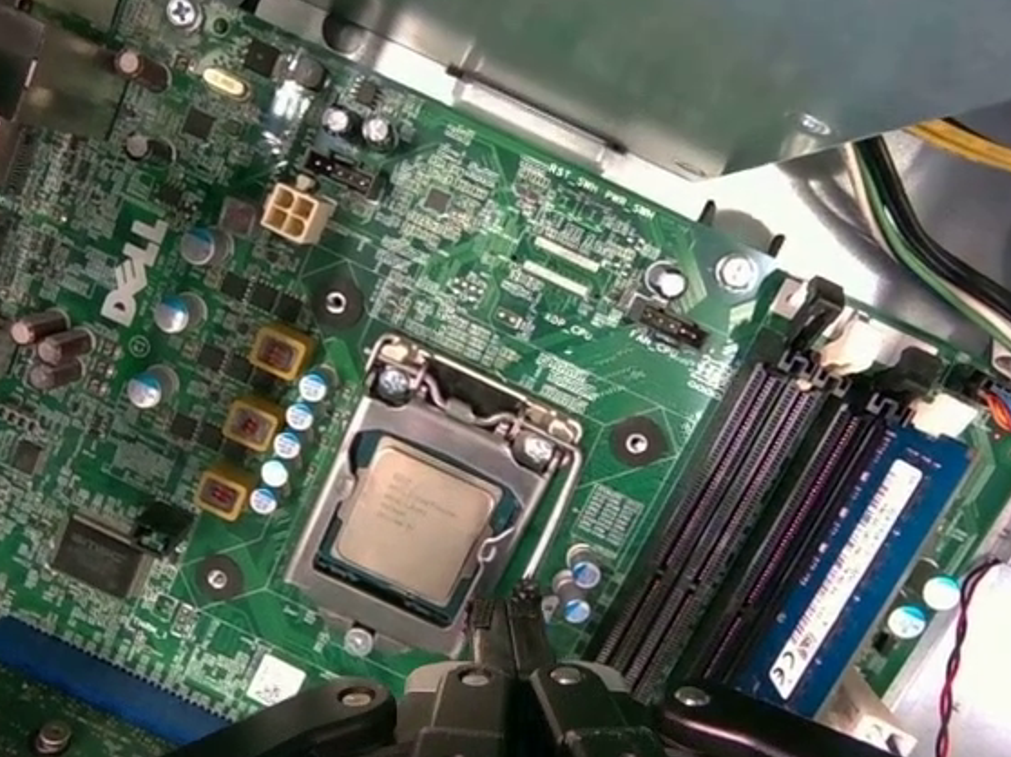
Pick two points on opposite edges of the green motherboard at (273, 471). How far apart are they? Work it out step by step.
Real size ≈ 15.8 cm
Opposite edges: (172, 692), (441, 106)
Size in pixels = sqrt((441 - 172)^2 + (692 - 106)^2) = 645 px
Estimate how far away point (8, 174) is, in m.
0.16
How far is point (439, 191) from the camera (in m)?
0.16
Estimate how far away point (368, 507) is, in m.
0.16
